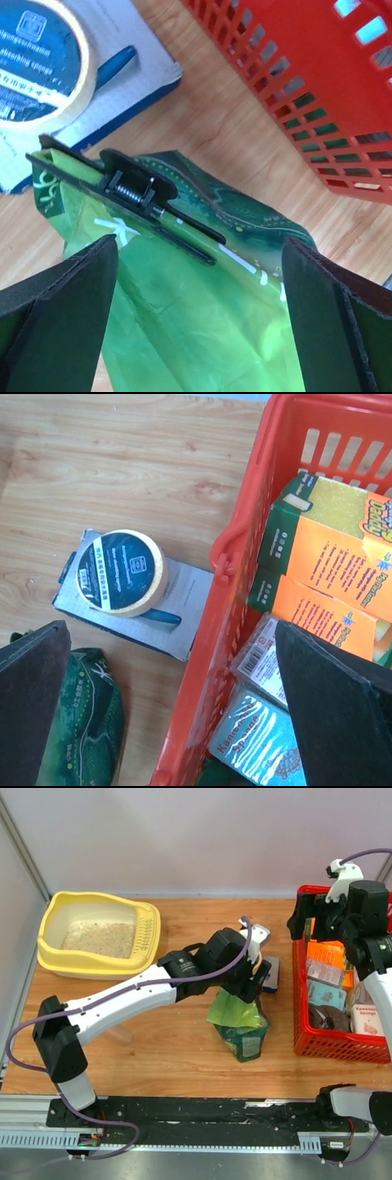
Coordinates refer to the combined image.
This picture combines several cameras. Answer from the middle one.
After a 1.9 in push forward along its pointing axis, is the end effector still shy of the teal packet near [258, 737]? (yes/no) No.
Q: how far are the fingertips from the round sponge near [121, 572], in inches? 10.7 in.
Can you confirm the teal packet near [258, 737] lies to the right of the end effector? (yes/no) Yes.
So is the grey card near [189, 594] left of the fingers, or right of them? Right.
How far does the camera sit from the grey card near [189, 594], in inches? 17.1 in.
